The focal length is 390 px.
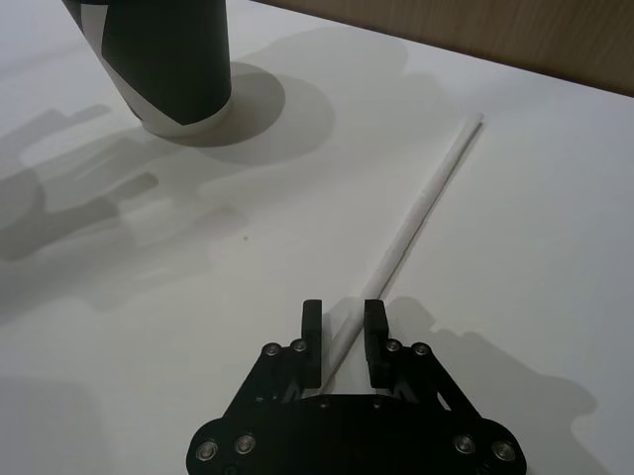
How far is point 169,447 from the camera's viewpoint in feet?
0.485

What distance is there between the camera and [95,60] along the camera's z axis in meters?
0.297

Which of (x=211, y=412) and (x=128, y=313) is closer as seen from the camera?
(x=211, y=412)

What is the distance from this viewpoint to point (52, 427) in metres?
0.152

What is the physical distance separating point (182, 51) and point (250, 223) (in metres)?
0.094

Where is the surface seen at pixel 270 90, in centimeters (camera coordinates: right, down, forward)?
(-3.5, -10.6, 28.0)

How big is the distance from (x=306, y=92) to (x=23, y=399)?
23.7 cm

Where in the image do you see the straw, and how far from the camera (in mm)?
(426,203), 221 mm

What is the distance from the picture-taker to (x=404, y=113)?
265 mm

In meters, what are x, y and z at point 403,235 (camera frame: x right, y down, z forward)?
(0.046, -0.001, 0.209)

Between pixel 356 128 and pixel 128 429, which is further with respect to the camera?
pixel 356 128

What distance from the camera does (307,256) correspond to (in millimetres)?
201

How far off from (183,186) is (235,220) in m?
0.041

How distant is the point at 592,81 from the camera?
0.285 metres

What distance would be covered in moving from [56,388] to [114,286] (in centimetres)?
5.0

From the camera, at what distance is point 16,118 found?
261 millimetres

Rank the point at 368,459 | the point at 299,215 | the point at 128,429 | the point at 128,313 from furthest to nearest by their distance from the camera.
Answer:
the point at 299,215 → the point at 128,313 → the point at 128,429 → the point at 368,459

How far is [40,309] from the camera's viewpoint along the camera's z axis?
0.183 m
